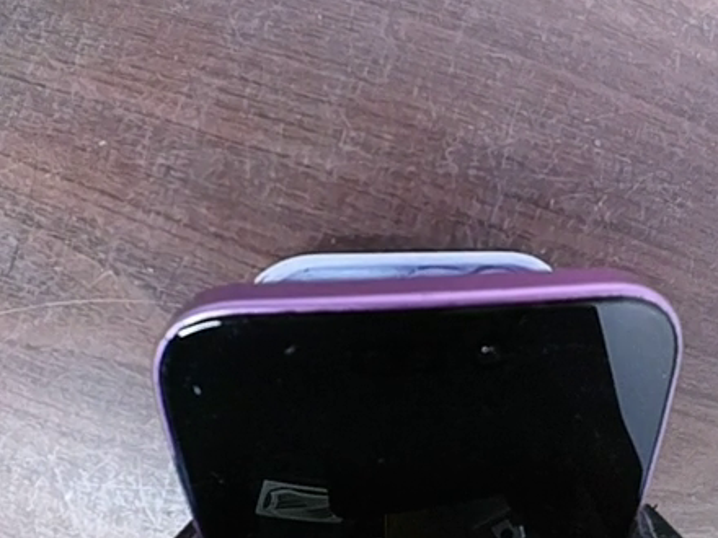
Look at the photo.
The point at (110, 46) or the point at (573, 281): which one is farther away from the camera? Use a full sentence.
Of the point at (110, 46) and the point at (573, 281), the more remote from the camera is the point at (110, 46).
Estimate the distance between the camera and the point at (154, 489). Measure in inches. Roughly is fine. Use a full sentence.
The camera sees the point at (154, 489) at a depth of 5 inches.
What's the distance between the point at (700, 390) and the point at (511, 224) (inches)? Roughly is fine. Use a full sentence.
The distance separating the point at (700, 390) and the point at (511, 224) is roughly 3 inches.
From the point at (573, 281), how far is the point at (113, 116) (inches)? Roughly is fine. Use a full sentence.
As the crow flies, the point at (573, 281) to the point at (113, 116) is 5 inches.
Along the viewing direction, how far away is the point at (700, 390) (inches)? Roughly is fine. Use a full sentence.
The point at (700, 390) appears at a camera distance of 5 inches.
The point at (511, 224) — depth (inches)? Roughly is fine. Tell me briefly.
The point at (511, 224) sits 5 inches from the camera.
